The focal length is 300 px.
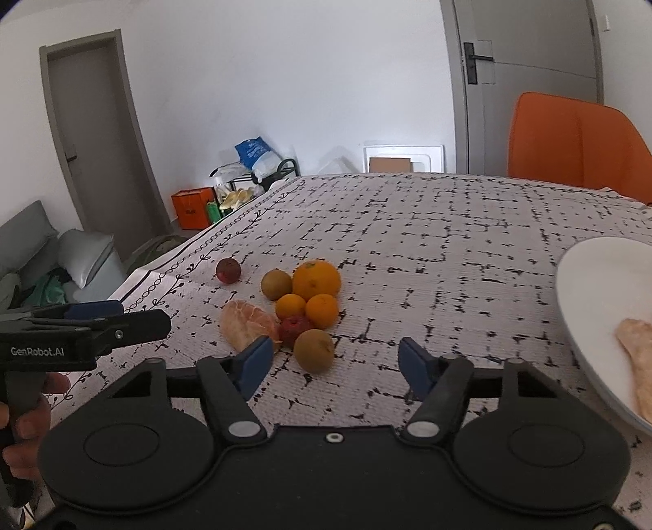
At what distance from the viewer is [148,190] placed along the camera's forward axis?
90.23 inches

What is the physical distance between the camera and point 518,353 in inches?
6.61

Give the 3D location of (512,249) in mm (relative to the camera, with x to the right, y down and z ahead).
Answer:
(173, -19, 260)

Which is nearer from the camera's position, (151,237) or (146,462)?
(146,462)

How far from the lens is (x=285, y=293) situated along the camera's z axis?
253 millimetres

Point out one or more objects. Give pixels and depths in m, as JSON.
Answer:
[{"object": "small red fruit", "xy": [294, 327], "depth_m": 0.204}, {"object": "orange chair", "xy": [571, 143], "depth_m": 0.527}, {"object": "white plate", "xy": [591, 302], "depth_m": 0.169}, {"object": "lone red fruit", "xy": [228, 270], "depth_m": 0.283}]

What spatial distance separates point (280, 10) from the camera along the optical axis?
4.342 feet

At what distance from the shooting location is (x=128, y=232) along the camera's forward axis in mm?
2184

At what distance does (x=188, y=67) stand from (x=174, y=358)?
240.5cm

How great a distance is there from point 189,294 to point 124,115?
2648mm

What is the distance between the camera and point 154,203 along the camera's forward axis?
2366mm

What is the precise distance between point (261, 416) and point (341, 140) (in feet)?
5.853

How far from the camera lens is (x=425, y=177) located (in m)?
0.470

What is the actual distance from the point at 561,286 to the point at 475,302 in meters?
0.071

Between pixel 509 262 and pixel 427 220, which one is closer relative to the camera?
pixel 509 262

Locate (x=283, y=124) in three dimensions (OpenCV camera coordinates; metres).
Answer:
(-0.338, -0.938, 1.802)

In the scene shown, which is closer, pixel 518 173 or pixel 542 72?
pixel 518 173

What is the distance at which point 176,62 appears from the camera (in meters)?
1.717
